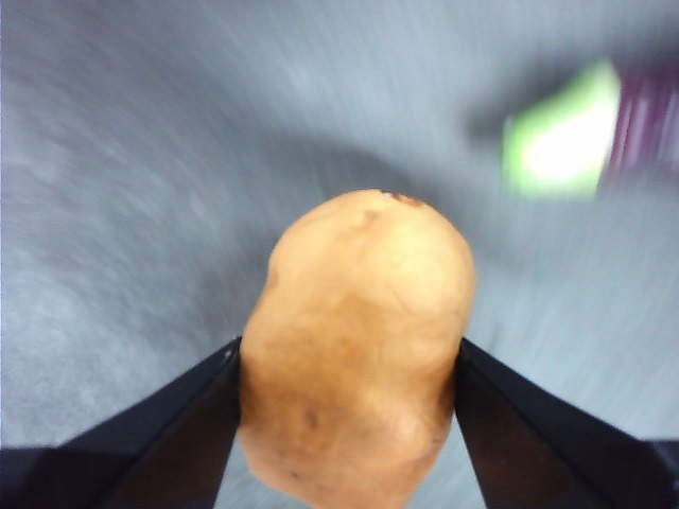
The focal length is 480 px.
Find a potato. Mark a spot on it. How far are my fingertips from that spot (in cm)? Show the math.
Where the fingertips would meet: pixel (347, 352), depth ≈ 13.3 cm
Potato: pixel (360, 344), depth ≈ 10.4 cm
Ahead = object depth - fingertip depth = 10.4 - 13.3 = -2.9 cm
Right of the fingertips ≈ 0.3 cm
Down from the fingertips ≈ -0.8 cm
Total distance = sqrt(ahead^2 + right^2 + down^2) = sqrt((-2.9)^2 + 0.3^2 + (-0.8)^2) = 3.0 cm
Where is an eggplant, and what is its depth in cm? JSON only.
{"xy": [573, 132], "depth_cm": 13.7}
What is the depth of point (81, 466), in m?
0.063
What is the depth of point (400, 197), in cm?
11.9
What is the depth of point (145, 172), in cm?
18.6
